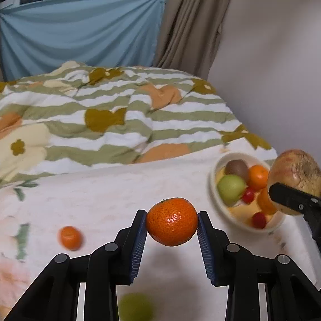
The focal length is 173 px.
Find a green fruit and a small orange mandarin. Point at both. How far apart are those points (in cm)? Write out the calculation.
Green fruit: at (136, 309), depth ≈ 15.6 cm
Small orange mandarin: at (172, 221), depth ≈ 10.2 cm
Offset across the image ≈ 14.4 cm
Depth offset = 15.6 - 10.2 = 5.4 cm
Straight-line distance = √(offset across the image² + depth offset²) = √(14.4² + 5.4²) = 15.4 cm
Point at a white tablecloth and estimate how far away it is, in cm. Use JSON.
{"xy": [107, 196], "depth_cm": 28.8}
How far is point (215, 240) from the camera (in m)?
0.08
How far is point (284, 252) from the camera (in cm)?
29.1
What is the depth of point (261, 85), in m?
0.82
